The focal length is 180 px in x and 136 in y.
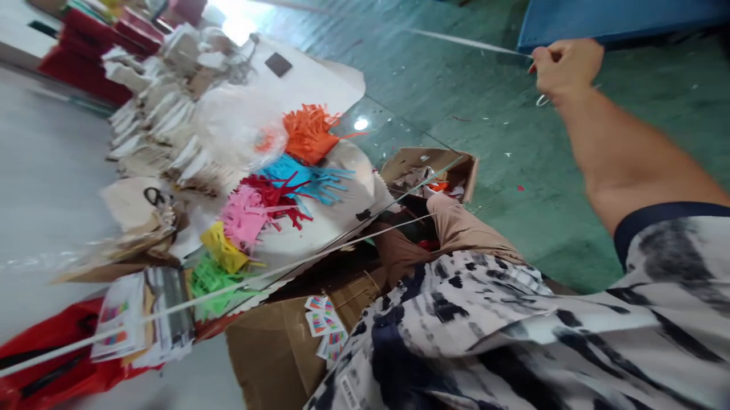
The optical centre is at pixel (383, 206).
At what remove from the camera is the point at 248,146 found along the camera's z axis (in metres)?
0.56

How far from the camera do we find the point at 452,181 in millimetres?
1186

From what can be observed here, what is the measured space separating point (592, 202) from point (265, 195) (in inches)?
26.40

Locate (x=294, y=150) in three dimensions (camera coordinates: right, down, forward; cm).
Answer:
(-25.8, -21.5, 52.0)

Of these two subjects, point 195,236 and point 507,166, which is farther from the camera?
point 507,166

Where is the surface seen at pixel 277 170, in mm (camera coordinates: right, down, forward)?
(-317, -139, 534)

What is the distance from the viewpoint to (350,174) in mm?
483

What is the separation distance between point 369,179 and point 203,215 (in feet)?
2.46

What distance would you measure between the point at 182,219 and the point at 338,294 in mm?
781

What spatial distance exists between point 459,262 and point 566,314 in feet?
1.19

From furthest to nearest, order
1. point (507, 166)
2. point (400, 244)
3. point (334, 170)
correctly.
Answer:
point (507, 166)
point (400, 244)
point (334, 170)

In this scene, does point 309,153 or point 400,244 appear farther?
point 400,244

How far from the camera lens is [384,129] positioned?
55.95 inches

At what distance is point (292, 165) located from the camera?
0.51 meters

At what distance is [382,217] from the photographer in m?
0.91

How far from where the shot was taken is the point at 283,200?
53.6 cm

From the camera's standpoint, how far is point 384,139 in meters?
1.39

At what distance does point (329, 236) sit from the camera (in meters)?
0.47

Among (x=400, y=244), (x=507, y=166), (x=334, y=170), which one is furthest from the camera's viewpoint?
(x=507, y=166)

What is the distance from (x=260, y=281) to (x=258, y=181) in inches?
15.60

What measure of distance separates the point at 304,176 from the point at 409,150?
664 millimetres

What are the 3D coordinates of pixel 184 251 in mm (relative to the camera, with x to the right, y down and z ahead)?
(-792, 240, 711)
